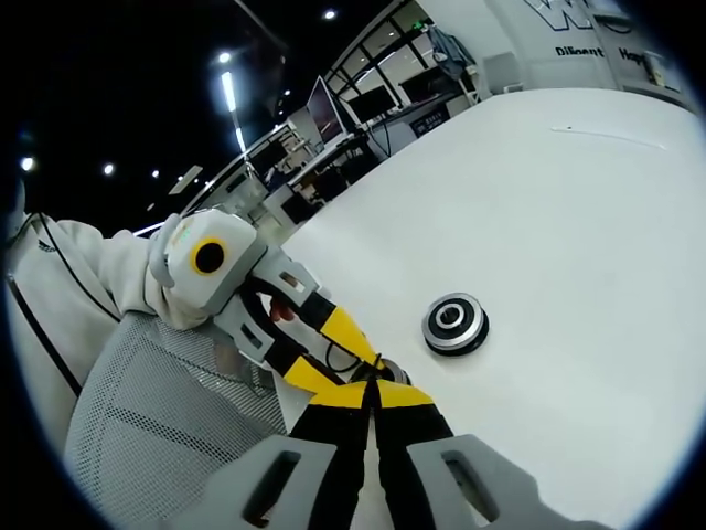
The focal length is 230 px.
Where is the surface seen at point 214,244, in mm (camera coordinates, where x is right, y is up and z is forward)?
(-101, 18, 134)

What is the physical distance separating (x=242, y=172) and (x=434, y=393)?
5.89 metres

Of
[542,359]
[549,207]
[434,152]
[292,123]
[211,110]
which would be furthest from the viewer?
[292,123]

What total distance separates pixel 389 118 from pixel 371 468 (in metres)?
2.44

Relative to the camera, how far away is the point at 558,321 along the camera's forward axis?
0.342 feet

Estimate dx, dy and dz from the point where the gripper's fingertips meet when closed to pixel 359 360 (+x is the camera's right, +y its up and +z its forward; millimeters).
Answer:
(-8, -10, 53)

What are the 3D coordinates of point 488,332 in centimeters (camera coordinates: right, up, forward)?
(7.9, -3.9, 13.0)

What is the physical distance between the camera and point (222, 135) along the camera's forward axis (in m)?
3.50

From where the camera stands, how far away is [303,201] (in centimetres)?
381.9

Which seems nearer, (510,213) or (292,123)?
(510,213)

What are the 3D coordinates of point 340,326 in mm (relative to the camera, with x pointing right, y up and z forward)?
(-15, -35, 144)

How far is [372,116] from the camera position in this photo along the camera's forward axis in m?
2.29

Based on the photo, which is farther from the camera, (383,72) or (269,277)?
(383,72)

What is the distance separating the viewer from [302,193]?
154.88 inches

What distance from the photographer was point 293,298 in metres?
0.16

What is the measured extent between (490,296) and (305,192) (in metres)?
4.22

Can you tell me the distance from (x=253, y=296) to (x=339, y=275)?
129 mm

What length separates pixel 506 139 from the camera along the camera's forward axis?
31.6cm

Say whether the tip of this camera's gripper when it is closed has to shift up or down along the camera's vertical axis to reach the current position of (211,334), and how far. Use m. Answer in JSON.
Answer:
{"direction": "down", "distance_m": 0.024}

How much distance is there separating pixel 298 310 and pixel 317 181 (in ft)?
12.74

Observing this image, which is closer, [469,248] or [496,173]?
[469,248]

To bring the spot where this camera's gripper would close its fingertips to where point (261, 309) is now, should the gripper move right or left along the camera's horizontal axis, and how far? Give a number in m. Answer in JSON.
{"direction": "left", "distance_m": 0.089}

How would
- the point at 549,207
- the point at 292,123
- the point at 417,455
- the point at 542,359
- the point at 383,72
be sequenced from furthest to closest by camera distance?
the point at 292,123 > the point at 383,72 > the point at 549,207 > the point at 542,359 > the point at 417,455

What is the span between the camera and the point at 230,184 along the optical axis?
4639 mm

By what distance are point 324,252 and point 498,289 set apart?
0.922 ft

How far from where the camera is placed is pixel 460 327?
130 millimetres

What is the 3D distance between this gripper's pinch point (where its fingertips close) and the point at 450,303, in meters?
0.07
